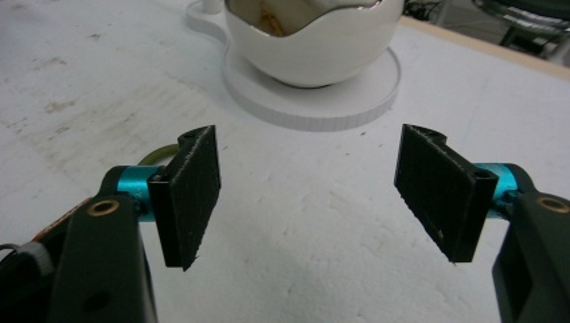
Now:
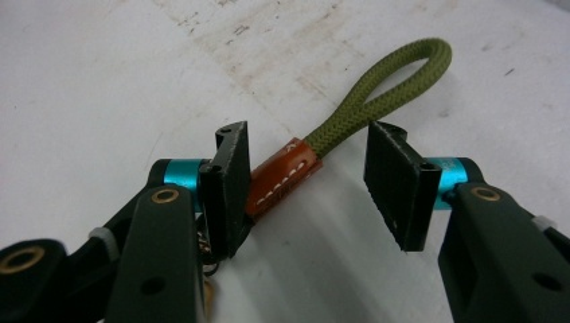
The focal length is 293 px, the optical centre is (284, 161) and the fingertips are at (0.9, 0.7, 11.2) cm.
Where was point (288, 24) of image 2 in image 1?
[99, 126]
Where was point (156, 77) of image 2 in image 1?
out of view
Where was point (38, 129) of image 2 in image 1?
out of view
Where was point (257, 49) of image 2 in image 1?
[73, 142]
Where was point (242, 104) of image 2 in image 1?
[55, 179]
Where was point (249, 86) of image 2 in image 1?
[63, 167]
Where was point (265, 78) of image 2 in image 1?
[76, 161]
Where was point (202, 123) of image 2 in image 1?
[17, 195]
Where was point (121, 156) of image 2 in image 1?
out of view
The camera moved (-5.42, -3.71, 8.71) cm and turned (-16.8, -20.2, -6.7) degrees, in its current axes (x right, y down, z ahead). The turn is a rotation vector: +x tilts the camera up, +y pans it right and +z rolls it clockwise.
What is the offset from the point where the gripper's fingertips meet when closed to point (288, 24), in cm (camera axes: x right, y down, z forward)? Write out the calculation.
Same point in image 1: (99, 126)
Lens distortion: small
Without the rotation = (99, 126) rotated by (16.8, 20.2, 6.7) degrees = (222, 29)
Disparity in x = 222 - 288 = -66 px
Pixels from centre = 222 - 284 = -62 px
Depth = (focal length * move right - pixels from centre * move ahead) / disparity = (293 * (-5.42) - (-62) * 8.71) / (-66) = (-1588.06 - (-540.02)) / (-66) = -1048.04 / (-66) = 15.9 cm
Right of the camera = (x - centre x) * depth / focal length = (288 - 284) * 15.9 / 293 = 0.2 cm
Down from the camera = (y - centre y) * depth / focal length = (24 - 161) * 15.9 / 293 = -7.4 cm
From the fingertips = (right, down, depth) - fingertips = (0.2, -7.4, 15.9) - (0.9, 0.7, 11.2) = (-0.7, -8.1, 4.7) cm
Between the fingers? no
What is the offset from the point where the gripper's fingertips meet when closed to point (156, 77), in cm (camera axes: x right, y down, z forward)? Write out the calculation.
Same point in image 1: out of view, so can't triangulate
Depth ≈ 15.7 cm
Right of the camera = (x - centre x) * depth / focal length = (156 - 284) * 15.7 / 293 = -6.9 cm
Down from the camera = (y - centre y) * depth / focal length = (77 - 161) * 15.7 / 293 = -4.5 cm
From the fingertips = (right, down, depth) - fingertips = (-6.9, -4.5, 15.7) - (0.9, 0.7, 11.2) = (-7.8, -5.2, 4.5) cm
Between the fingers? no
